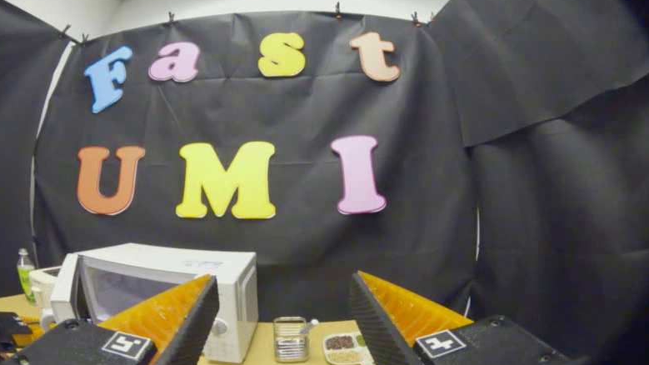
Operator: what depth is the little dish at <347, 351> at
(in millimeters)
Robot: roughly 535 millimeters
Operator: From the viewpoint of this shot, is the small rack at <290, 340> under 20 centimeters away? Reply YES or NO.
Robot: NO
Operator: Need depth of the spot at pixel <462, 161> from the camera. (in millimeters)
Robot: roughly 970 millimeters
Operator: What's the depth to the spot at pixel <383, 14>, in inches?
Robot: roughly 44.1 inches
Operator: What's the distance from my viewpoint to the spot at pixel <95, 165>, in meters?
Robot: roughly 0.737 meters
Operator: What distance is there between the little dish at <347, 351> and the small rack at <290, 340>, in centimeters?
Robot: roughly 14.9 centimeters
